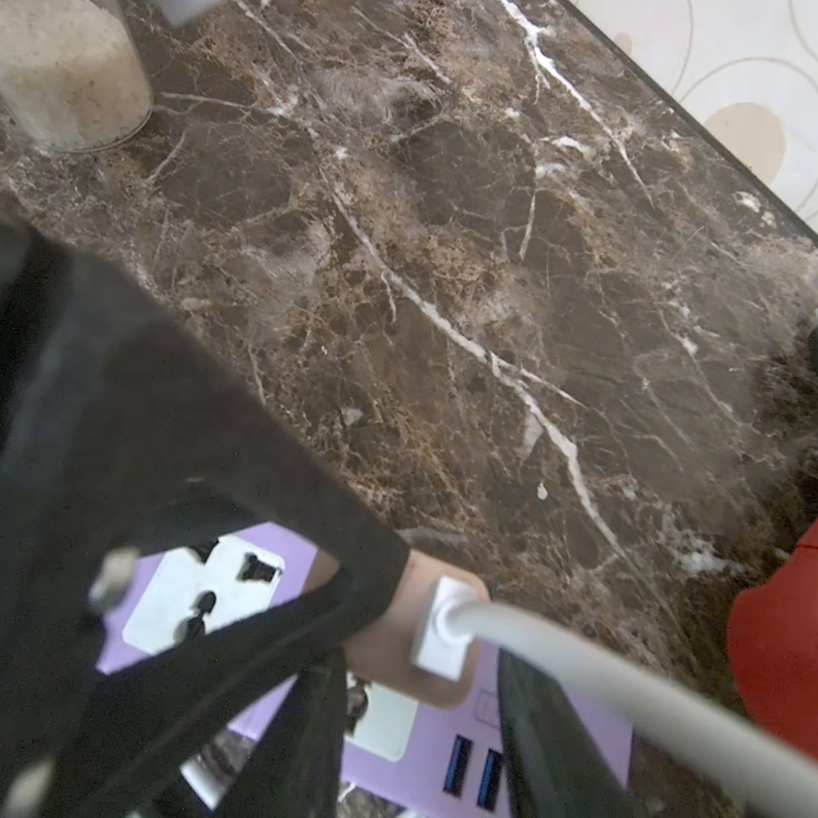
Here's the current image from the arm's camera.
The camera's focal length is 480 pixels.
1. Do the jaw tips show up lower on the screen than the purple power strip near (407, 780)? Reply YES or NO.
NO
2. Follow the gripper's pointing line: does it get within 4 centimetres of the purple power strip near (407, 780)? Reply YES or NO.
NO
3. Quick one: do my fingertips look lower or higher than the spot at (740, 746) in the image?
higher
